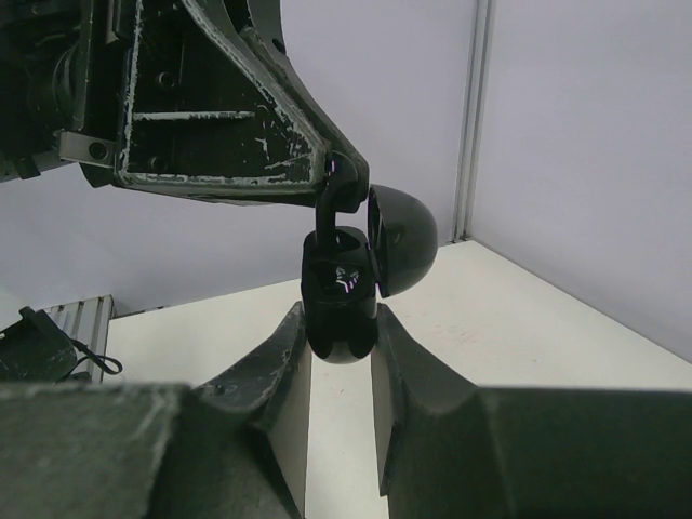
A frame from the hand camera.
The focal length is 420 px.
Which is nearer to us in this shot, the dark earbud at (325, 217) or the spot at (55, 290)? The dark earbud at (325, 217).
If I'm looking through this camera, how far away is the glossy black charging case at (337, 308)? 11.2 cm.
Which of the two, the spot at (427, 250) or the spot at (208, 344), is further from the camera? The spot at (208, 344).
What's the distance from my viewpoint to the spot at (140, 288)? 74.0 cm.
